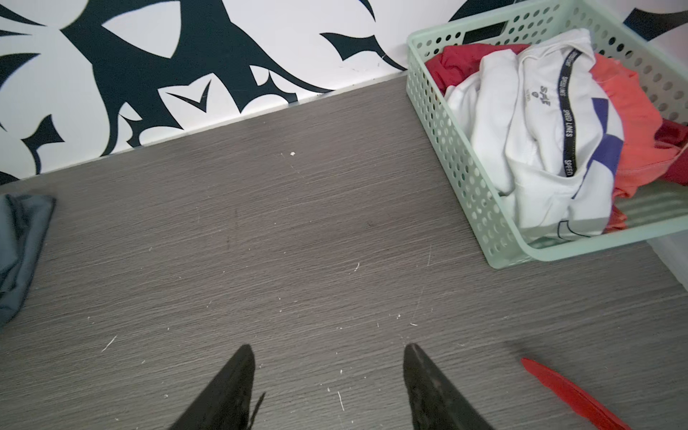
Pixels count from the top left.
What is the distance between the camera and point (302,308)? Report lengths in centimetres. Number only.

29.9

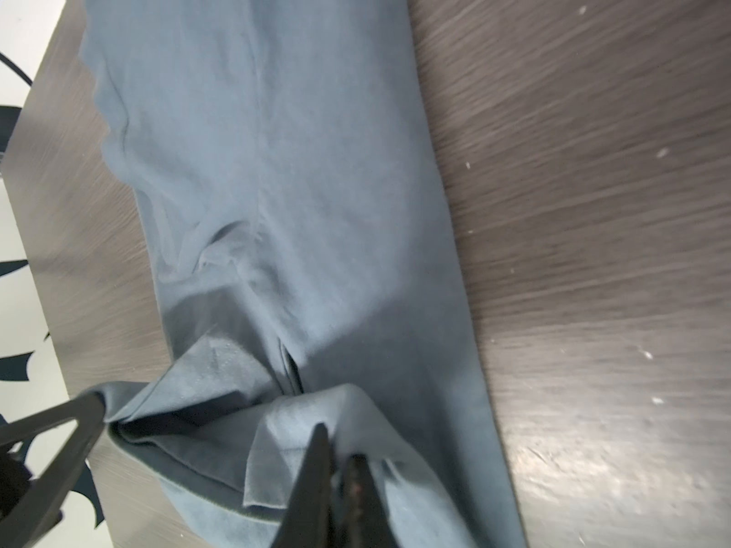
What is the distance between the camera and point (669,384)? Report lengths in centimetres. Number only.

10.1

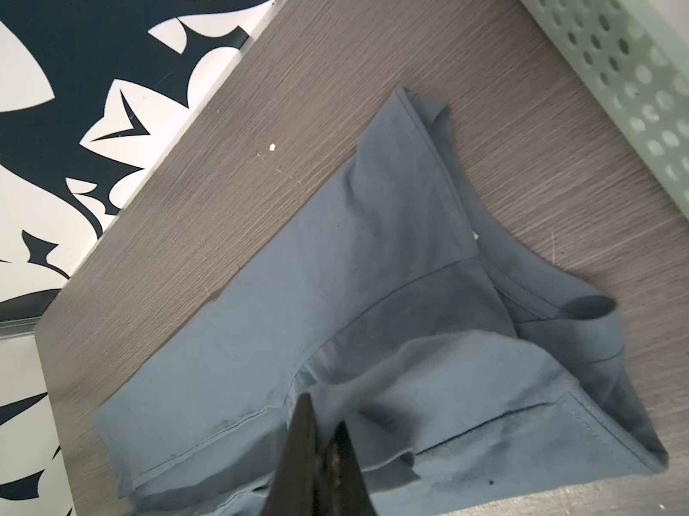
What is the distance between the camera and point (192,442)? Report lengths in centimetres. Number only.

36.2

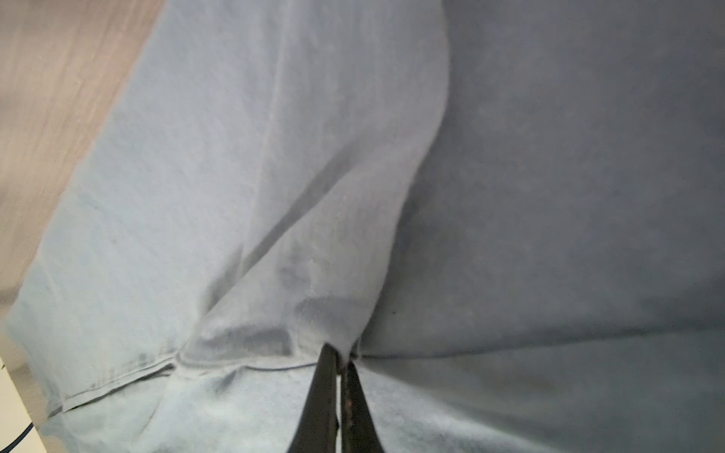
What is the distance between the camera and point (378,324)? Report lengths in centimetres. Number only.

9.9

